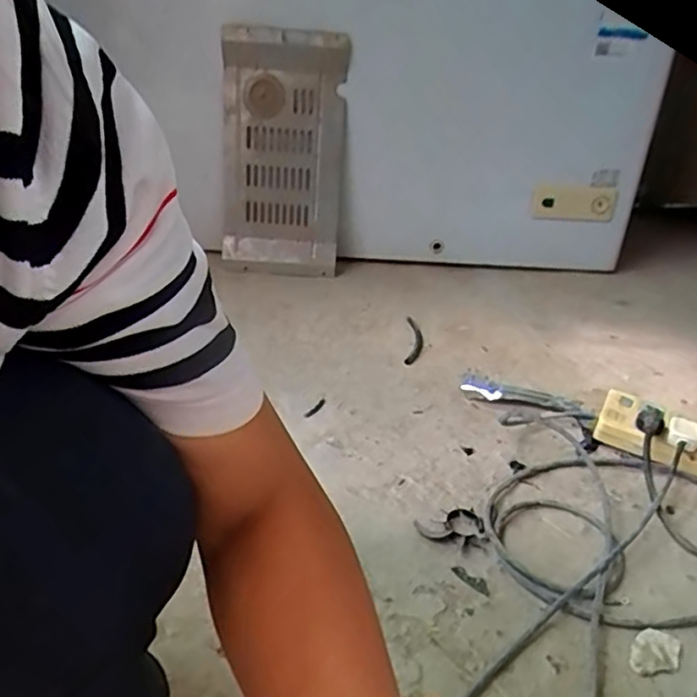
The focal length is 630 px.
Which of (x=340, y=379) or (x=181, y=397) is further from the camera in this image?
(x=340, y=379)

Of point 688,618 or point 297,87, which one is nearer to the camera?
point 688,618

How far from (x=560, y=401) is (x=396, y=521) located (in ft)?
1.148

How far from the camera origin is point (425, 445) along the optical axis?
2.841 ft

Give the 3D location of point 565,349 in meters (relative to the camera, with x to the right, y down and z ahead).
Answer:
(0.381, 0.002, 1.106)

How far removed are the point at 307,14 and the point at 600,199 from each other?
0.646 m

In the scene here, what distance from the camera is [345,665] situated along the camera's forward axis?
0.291 m

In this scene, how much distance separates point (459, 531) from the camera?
2.369 ft

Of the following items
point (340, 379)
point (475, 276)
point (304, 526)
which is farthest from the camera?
point (475, 276)

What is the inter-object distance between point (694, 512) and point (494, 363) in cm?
38.4

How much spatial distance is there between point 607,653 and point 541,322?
0.717 metres

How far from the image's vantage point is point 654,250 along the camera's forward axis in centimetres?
148.5

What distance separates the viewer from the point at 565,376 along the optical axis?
1069mm

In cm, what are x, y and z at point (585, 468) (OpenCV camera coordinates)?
(30.4, 15.3, 80.8)

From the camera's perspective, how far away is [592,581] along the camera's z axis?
66.0cm

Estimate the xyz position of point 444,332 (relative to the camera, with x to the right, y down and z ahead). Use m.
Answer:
(0.171, -0.028, 1.125)

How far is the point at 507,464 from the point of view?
2.728 ft

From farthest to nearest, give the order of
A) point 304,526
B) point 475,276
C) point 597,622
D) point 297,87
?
point 475,276 > point 297,87 > point 597,622 > point 304,526

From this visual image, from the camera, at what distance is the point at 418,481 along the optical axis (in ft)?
2.626

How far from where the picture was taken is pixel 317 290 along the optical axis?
128.3 cm

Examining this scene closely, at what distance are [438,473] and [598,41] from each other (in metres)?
0.720

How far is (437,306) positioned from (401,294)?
9.6 cm

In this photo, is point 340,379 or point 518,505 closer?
point 518,505
